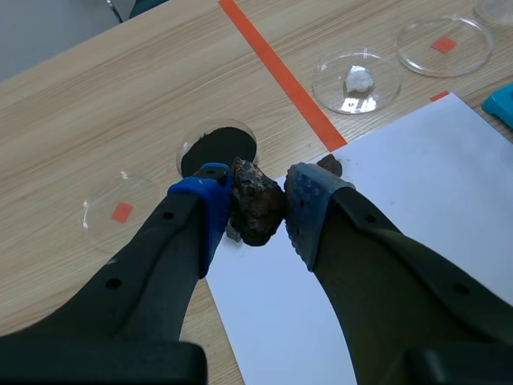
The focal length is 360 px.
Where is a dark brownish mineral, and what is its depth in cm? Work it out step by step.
Location: (256, 210)
Opposite edges: (231, 201), (286, 203)
Size in pixels = sqrt((286 - 231)**2 + (203 - 201)**2) = 55 px
Real size ~ 2.2 cm
Distance from the camera = focal length * real size / size in pixels = 360 * 2.2 / 55 = 14.4 cm
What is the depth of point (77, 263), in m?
0.355
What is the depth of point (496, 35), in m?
0.375
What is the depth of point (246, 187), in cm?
14.2
